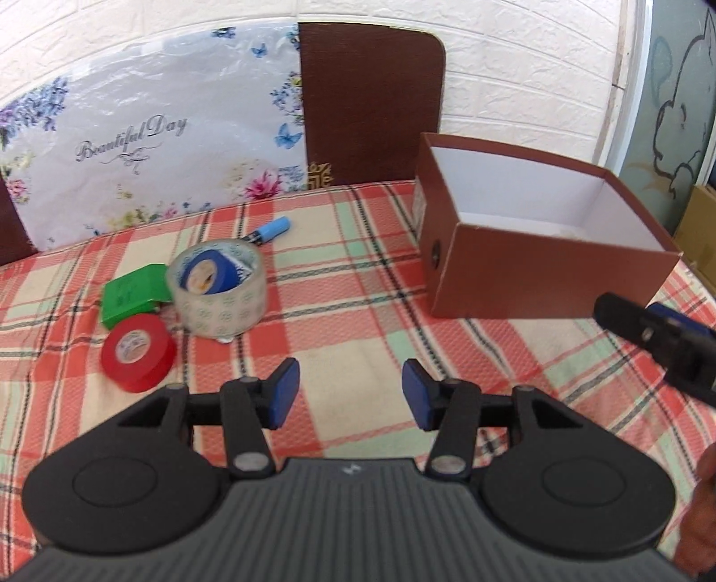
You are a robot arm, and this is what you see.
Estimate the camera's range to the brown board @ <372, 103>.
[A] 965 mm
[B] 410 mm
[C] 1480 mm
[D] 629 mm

B

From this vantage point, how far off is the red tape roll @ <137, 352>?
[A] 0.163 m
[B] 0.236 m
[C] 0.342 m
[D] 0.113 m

B

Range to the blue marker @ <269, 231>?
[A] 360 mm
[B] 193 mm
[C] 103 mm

A

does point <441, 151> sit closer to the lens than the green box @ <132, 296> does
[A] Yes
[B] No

B

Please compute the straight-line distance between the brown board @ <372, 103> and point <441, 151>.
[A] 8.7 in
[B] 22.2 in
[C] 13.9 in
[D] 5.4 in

D

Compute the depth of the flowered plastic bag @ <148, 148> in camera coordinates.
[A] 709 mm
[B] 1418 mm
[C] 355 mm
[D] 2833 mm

C

